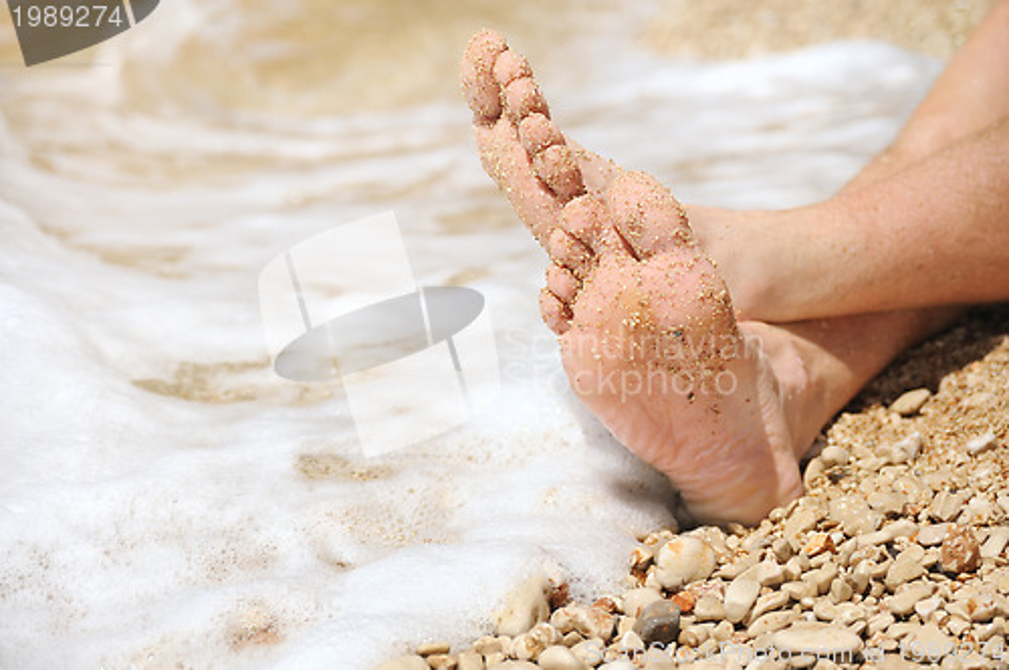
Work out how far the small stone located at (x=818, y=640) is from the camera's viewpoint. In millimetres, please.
870
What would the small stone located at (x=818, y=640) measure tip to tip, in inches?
1.8
